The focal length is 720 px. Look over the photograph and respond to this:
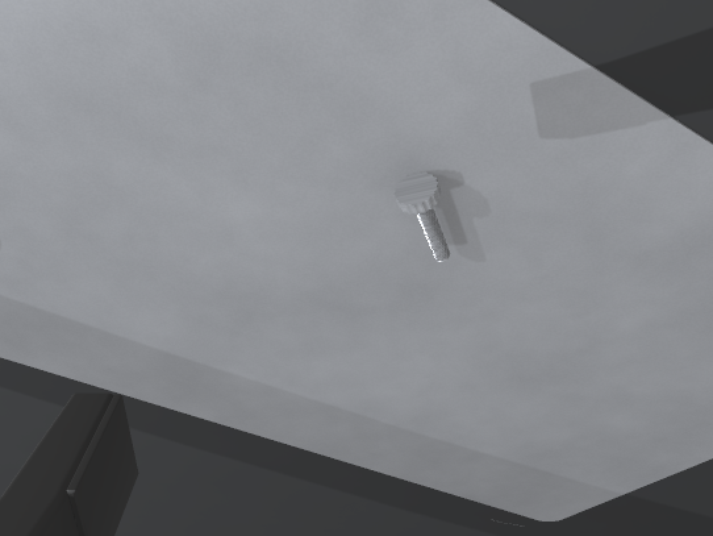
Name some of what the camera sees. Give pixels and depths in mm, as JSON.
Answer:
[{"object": "bolt", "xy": [421, 202], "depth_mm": 221}]

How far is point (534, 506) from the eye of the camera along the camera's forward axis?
435 mm

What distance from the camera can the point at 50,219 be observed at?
10.01 inches

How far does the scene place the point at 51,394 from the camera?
1.163 ft

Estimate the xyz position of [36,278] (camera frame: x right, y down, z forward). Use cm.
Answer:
(-12.6, 0.4, 28.1)

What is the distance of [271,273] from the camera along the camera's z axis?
27.2 cm

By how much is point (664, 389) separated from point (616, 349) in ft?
0.14

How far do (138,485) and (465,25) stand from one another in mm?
357

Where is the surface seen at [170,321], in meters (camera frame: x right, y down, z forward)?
(-0.078, 0.023, 0.300)

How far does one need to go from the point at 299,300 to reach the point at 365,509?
0.720 ft

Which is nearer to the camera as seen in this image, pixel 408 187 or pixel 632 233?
pixel 408 187

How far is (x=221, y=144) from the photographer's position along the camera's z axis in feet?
0.74

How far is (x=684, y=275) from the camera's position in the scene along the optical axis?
264 mm

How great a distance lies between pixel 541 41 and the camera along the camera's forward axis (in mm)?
193

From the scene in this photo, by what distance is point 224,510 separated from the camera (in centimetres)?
46.4

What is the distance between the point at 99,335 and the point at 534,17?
221 millimetres
